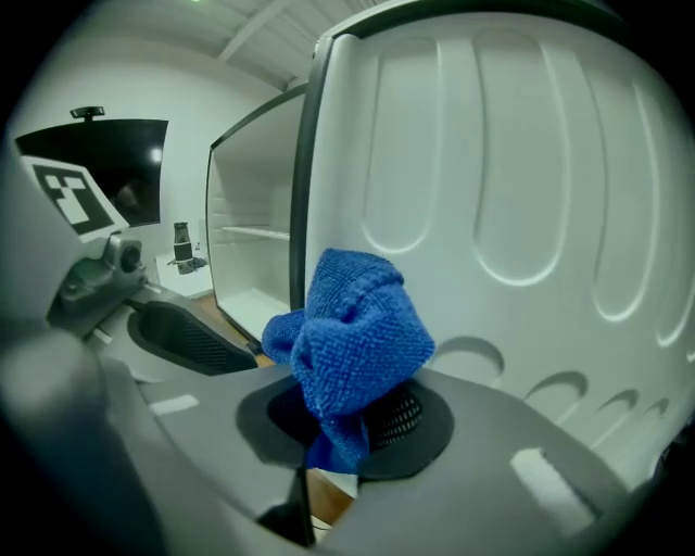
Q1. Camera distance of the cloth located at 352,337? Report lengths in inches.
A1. 2.2

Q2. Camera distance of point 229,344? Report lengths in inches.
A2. 4.0

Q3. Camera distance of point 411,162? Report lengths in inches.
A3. 2.9

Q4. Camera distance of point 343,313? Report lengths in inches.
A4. 2.4

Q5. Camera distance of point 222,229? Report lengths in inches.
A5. 14.3

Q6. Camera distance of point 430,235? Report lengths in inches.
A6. 3.0

